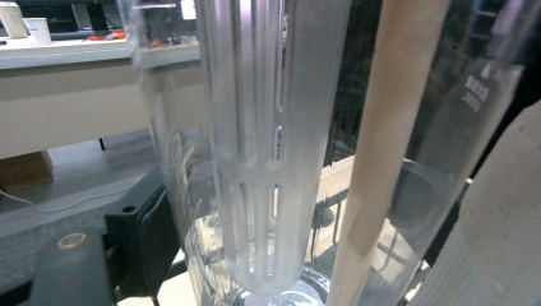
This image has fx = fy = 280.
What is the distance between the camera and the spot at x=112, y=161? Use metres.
1.734 metres
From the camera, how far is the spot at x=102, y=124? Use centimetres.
133.5 centimetres
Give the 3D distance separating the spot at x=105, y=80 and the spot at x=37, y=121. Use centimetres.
32.7 centimetres
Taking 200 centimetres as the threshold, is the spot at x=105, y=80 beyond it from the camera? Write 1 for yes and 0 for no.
0
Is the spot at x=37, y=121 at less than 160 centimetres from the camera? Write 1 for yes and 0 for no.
1
